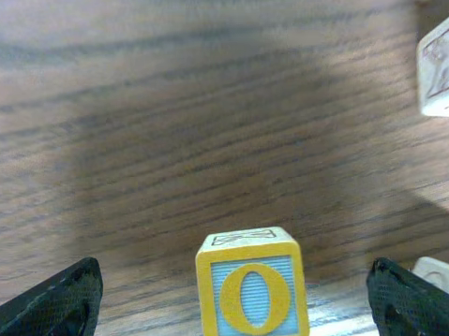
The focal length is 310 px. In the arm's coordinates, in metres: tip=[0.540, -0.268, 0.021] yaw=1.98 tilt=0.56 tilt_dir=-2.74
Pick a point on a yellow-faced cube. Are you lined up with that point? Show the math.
Yellow-faced cube: at (249, 262)
Where the gripper would land: (228, 276)
Offset right in the image ≈ 0.006 m
Offset up in the image ≈ 0.006 m
Image right, in the arm's axes = (cos(yaw), sin(yaw)) = (cos(1.98), sin(1.98)) = (-0.398, 0.917)
Image up, in the arm's axes = (-sin(yaw), cos(yaw)) = (-0.917, -0.398)
Move = offset right × image right + offset up × image up = 0.006 × (-0.398, 0.917) + 0.006 × (-0.917, -0.398) = (-0.008, 0.003) m
Goal = tip + move = (0.540, -0.268) + (-0.008, 0.003) = (0.532, -0.265) m
Length of the move = √((-0.008)² + 0.003²) = 0.009 m
Lined up (within 0.02 m)? 0.009 < 0.02, so yes
